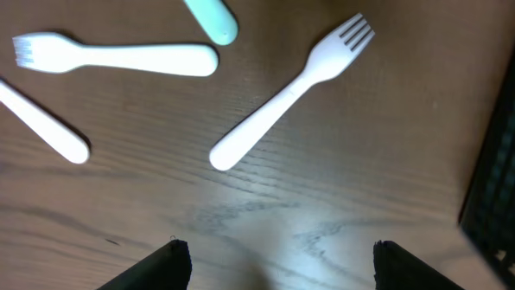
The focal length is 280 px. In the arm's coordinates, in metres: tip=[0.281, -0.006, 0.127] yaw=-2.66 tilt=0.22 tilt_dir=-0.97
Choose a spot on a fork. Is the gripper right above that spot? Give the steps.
Fork: at (334, 52)
Spot straight below the gripper: (282, 157)
Offset right in the image ~ 0.036 m
Offset up in the image ~ 0.080 m
Image right, in the arm's axes = (cos(yaw), sin(yaw)) = (cos(-2.66), sin(-2.66)) = (-0.886, -0.463)
Image up, in the arm's axes = (-sin(yaw), cos(yaw)) = (0.463, -0.886)
Move = offset right * image right + offset up * image up = 0.036 * (-0.886, -0.463) + 0.080 * (0.463, -0.886) = (0.005, -0.088) m
New position = tip + move = (0.281, -0.006) + (0.005, -0.088) = (0.286, -0.094) m
Length of the move = sqrt(0.005**2 + (-0.088)**2) = 0.088 m
Lined up (within 0.02 m)? 0.088 >= 0.02, so no
